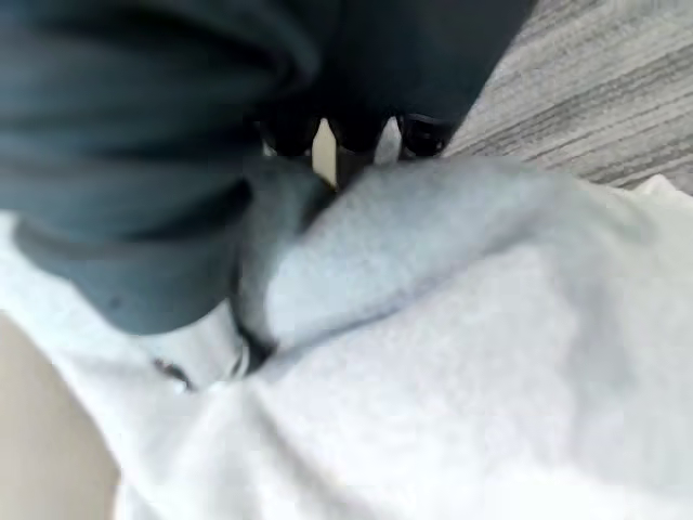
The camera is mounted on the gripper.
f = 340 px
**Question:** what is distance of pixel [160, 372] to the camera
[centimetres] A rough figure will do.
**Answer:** Close to 9 centimetres.

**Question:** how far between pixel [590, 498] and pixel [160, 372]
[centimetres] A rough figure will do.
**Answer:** About 10 centimetres apart.

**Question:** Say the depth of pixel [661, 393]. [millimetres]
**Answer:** Its depth is about 75 millimetres.

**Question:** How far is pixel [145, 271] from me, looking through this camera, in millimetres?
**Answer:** Roughly 65 millimetres.

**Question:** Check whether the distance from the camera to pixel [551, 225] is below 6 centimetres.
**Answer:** no

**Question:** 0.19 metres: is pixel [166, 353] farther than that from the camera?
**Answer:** no

